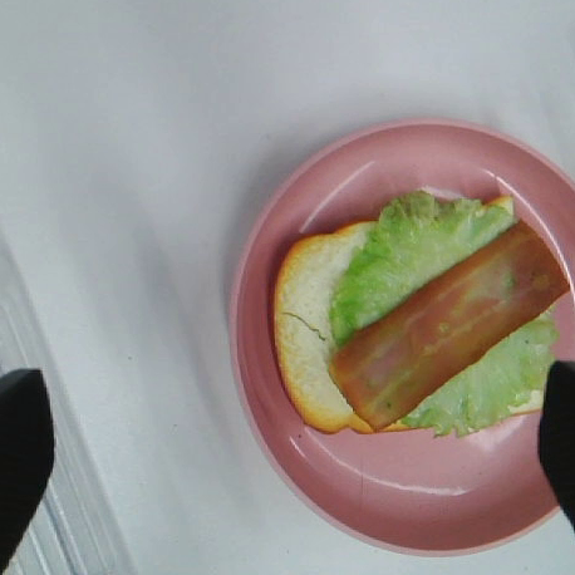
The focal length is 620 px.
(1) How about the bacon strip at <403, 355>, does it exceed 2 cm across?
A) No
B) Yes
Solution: B
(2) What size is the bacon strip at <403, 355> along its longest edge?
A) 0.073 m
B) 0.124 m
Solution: B
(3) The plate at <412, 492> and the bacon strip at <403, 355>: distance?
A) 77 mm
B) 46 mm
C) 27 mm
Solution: A
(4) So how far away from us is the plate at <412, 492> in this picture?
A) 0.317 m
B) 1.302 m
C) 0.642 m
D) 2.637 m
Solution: A
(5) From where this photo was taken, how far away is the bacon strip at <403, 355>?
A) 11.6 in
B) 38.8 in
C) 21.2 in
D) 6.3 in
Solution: A
